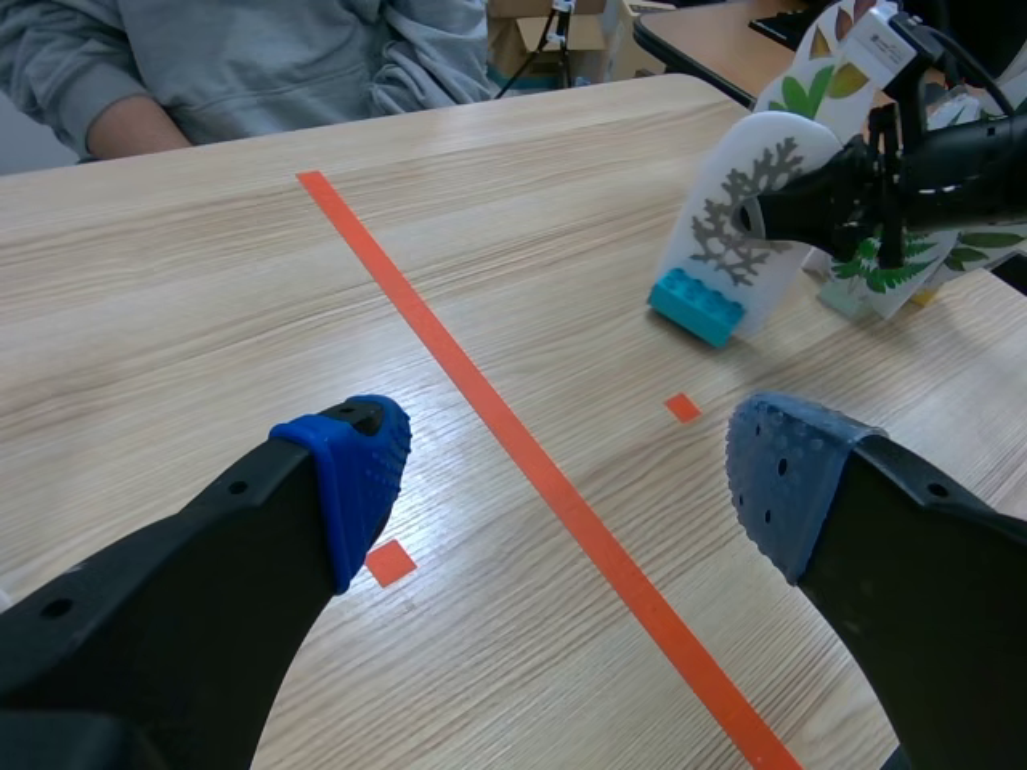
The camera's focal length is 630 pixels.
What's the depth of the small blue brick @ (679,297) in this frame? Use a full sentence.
Looking through the camera, the small blue brick @ (679,297) is about 44.7 cm away.

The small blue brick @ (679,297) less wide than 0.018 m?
no

